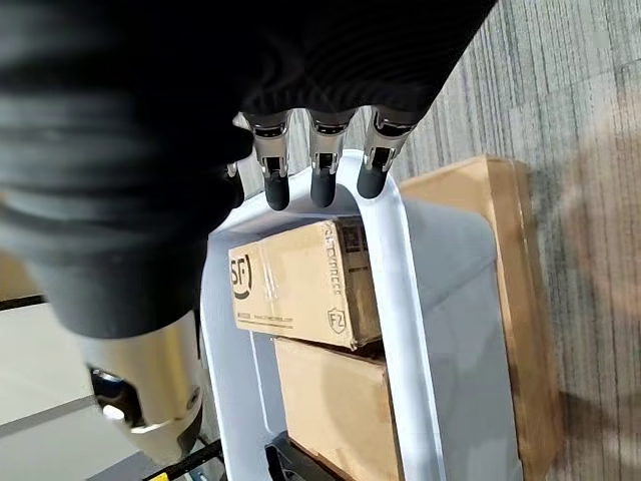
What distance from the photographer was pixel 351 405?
0.297 m

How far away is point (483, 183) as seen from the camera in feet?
1.353

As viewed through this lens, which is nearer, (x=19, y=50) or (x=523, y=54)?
(x=19, y=50)

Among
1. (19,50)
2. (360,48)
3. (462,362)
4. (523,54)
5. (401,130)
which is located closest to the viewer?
(19,50)

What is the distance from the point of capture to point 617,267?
46.3 cm

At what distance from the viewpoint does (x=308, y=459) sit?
13.77 inches

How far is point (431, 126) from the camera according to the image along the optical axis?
2.012 feet

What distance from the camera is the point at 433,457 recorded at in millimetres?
196

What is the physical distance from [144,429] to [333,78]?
0.090m

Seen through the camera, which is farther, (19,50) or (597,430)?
(597,430)

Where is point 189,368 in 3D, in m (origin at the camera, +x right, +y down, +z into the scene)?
(-0.027, 0.027, 0.075)

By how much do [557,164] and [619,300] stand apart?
22.2 centimetres

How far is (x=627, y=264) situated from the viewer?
455mm

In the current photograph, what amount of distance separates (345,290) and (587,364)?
50.8 centimetres

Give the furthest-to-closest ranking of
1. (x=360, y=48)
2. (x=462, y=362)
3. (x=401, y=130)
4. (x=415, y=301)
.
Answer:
(x=462, y=362) > (x=415, y=301) > (x=401, y=130) > (x=360, y=48)

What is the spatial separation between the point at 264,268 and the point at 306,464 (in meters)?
0.222

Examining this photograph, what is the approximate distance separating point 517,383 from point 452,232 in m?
0.258

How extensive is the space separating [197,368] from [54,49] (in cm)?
6.7

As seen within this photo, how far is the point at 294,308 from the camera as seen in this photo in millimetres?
318

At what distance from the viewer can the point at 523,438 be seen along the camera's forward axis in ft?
1.321

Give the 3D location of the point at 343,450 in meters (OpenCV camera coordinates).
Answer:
(0.037, 0.190, 0.310)

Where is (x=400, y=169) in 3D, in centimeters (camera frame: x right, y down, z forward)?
(20.1, -18.2, 66.9)
